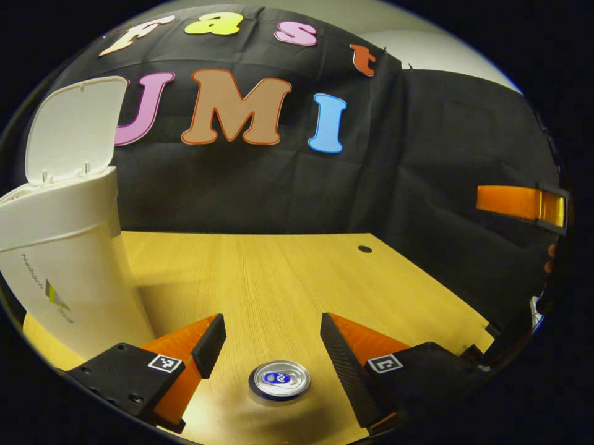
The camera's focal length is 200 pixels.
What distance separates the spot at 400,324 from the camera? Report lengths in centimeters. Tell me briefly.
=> The spot at 400,324 lies at roughly 28.7cm from the camera.
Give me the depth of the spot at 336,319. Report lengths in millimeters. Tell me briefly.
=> Seen from the camera, the spot at 336,319 lies at a depth of 125mm.
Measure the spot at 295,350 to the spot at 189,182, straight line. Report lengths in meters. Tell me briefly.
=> The actual distance between the spot at 295,350 and the spot at 189,182 is close to 0.595m.
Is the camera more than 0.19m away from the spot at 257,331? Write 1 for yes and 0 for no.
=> 1
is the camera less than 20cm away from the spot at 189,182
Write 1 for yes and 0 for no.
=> 0
